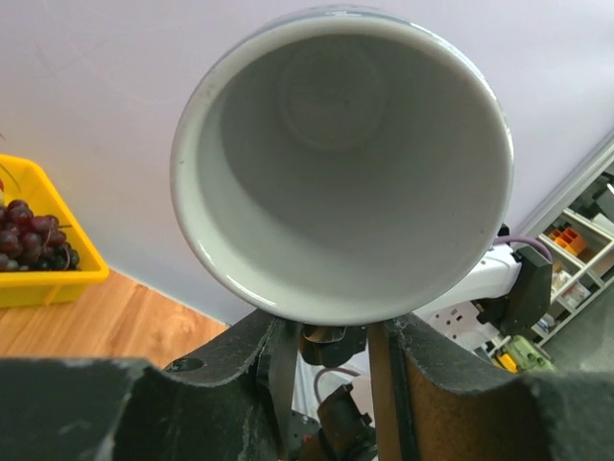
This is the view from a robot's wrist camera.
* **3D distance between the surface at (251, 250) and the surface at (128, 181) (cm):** 65.8
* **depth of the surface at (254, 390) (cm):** 6.4
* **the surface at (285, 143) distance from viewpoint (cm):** 13.2
